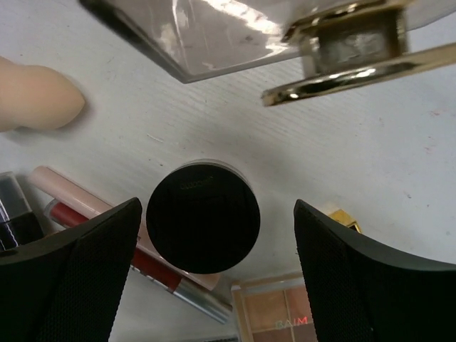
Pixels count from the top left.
Q1. Working left-to-right across the frame, which of the palette and the lipstick tube gets handled last, the palette or the lipstick tube?
A1. the palette

Q2. With pixel x growing to the right, is the x of the palette minus the x of the lipstick tube positive or negative?
A2. positive

